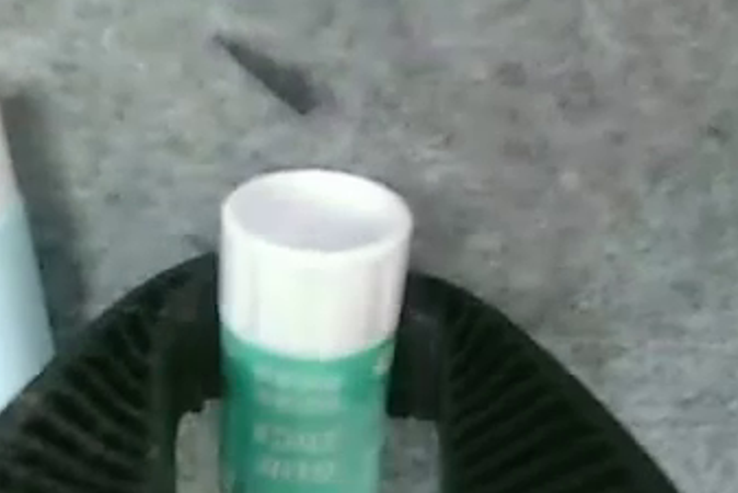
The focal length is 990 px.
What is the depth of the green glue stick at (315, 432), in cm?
11.1
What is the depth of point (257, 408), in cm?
10.4
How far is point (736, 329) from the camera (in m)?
0.119
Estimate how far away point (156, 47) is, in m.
0.103
